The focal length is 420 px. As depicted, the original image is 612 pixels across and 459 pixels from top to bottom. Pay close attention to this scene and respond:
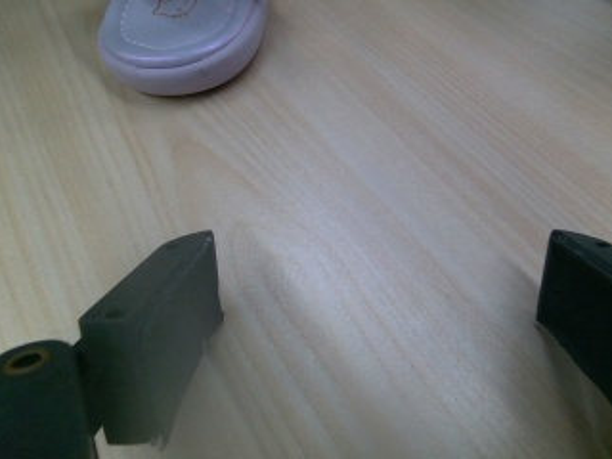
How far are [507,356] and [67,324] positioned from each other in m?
0.11

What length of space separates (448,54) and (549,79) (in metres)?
0.04

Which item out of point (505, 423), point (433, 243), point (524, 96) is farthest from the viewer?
point (524, 96)

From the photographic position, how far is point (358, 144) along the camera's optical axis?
129 millimetres

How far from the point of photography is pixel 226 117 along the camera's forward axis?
0.458 feet

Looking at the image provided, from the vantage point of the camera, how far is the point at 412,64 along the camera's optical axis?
14.4 centimetres

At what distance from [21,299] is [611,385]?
0.441ft

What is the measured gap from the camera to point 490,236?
11.0cm

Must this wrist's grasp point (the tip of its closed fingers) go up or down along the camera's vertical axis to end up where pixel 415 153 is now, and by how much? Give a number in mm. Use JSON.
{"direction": "up", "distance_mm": 30}

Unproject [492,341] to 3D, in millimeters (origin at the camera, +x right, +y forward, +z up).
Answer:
(45, 96, -27)

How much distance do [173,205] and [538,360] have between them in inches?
4.13

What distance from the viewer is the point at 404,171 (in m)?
0.12

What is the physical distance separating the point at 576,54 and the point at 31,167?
187 mm

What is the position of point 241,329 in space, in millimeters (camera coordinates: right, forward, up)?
(-16, 104, -25)

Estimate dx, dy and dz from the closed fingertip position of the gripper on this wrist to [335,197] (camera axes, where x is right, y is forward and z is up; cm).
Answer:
(-1.0, 0.9, 1.6)

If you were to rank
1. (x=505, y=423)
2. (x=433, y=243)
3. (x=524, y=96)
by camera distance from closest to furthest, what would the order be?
(x=505, y=423), (x=433, y=243), (x=524, y=96)

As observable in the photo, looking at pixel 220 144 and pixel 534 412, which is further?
pixel 220 144

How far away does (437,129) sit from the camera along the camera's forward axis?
12.9cm

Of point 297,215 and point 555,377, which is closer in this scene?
point 555,377

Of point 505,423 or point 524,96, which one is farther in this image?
point 524,96

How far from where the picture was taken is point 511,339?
0.10m

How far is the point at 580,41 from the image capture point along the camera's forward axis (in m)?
0.14

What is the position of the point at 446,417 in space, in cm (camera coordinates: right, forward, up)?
(3.1, 9.0, -4.2)

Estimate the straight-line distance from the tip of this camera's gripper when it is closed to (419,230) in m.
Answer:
0.01

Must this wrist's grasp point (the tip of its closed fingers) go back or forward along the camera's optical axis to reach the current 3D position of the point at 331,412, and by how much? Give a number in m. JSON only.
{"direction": "back", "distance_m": 0.018}

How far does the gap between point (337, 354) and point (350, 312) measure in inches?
0.43

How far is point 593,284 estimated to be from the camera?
69mm
